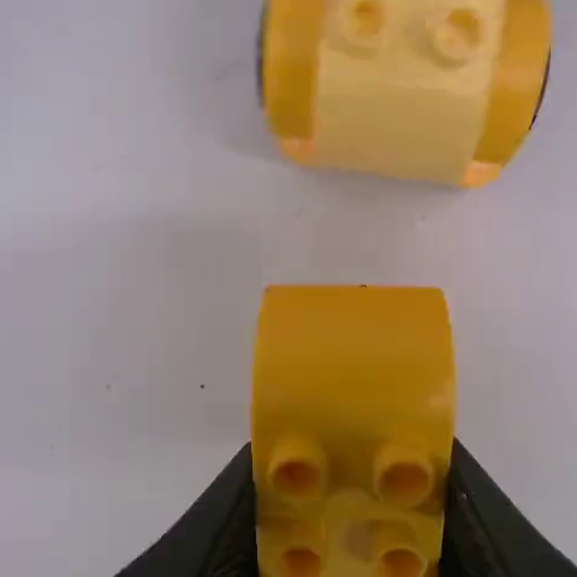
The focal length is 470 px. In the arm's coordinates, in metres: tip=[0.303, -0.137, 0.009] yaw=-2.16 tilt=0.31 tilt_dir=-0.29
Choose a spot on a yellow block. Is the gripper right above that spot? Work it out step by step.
Yellow block: at (352, 372)
Going straight down, the gripper lands at: (351, 463)
Offset right in the picture ≈ 0.002 m
Offset up in the picture ≈ 0.026 m
Picture right, in the arm's axes = (cos(yaw), sin(yaw)) = (cos(-2.16), sin(-2.16)) = (-0.556, -0.831)
Picture up, in the arm's axes = (-sin(yaw), cos(yaw)) = (0.831, -0.556)
Move = offset right × picture right + offset up × picture up = 0.002 × (-0.556, -0.831) + 0.026 × (0.831, -0.556) = (0.020, -0.016) m
Target = tip + move = (0.303, -0.137) + (0.020, -0.016) = (0.323, -0.153) m
Length of the move = √(0.020² + (-0.016)²) = 0.026 m
Lined up (within 0.02 m)? 0.026 ≥ 0.02, so no
